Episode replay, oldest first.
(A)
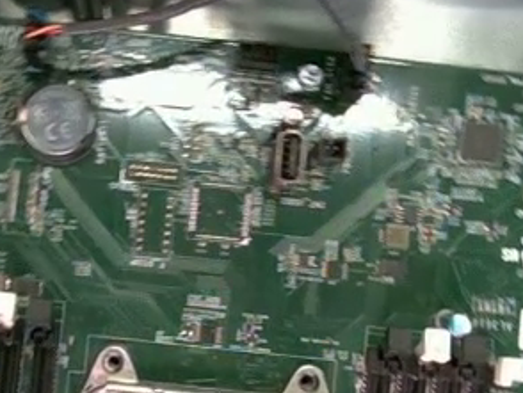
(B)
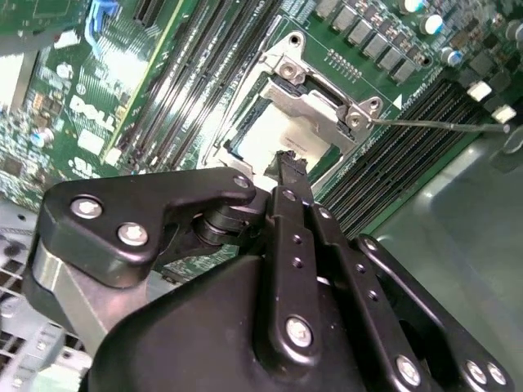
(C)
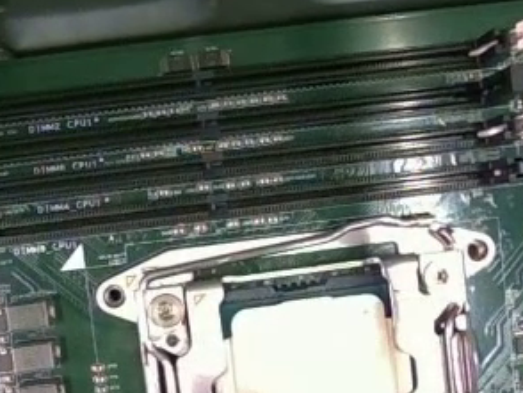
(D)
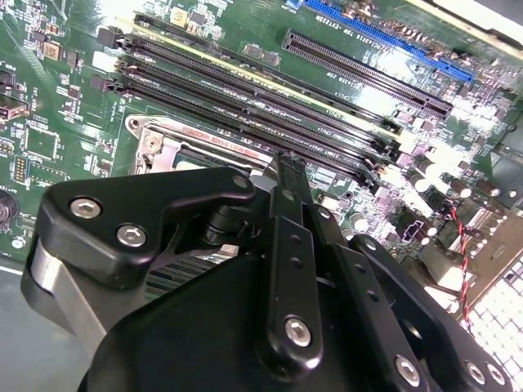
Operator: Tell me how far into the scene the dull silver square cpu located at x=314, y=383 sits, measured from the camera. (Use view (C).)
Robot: 17.3 centimeters
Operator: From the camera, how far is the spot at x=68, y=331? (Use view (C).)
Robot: 17.3 centimeters
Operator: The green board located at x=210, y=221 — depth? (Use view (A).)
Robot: 20.3 centimeters
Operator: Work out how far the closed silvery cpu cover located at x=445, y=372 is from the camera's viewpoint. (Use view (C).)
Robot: 18.0 centimeters
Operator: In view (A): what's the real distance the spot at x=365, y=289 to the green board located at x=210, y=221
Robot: 4.9 centimeters
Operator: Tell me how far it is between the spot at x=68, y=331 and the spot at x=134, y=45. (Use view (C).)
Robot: 7.4 centimeters
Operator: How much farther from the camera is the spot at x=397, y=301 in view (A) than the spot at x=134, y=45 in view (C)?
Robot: 2.7 centimeters
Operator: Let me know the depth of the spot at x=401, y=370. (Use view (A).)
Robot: 19.6 centimeters
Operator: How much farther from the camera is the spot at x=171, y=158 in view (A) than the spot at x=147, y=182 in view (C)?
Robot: 2.7 centimeters
